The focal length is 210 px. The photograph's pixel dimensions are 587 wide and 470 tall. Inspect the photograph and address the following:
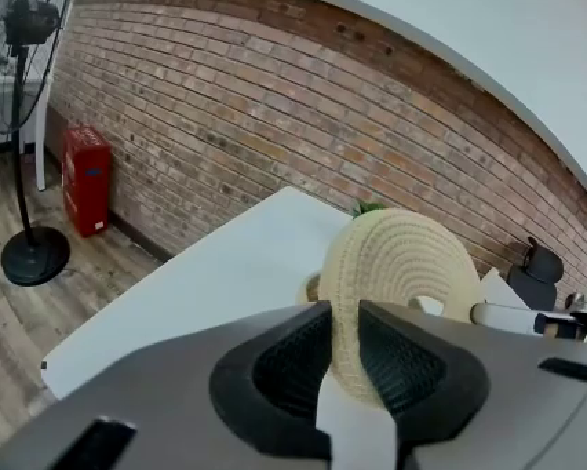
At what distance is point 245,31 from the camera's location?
59.8 centimetres

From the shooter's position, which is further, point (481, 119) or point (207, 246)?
point (481, 119)

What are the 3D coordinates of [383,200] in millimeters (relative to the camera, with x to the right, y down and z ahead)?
(348, -129, 746)

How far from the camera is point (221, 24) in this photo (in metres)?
0.603

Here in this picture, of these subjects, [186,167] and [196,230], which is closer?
[186,167]

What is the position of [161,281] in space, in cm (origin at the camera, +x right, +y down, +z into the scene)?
(-19.5, 7.3, 29.9)

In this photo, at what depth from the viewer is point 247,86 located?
2.277 feet

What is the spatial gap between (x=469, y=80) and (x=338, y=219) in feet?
2.422

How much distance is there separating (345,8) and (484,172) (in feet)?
2.802

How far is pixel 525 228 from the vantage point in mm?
610

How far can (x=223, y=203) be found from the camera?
36.84 inches

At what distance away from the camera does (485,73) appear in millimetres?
347

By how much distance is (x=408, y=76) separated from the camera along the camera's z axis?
52.4 centimetres

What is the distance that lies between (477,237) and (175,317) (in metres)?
1.051

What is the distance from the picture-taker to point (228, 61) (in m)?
0.668

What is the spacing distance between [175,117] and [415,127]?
102.6 centimetres

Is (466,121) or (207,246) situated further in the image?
(466,121)
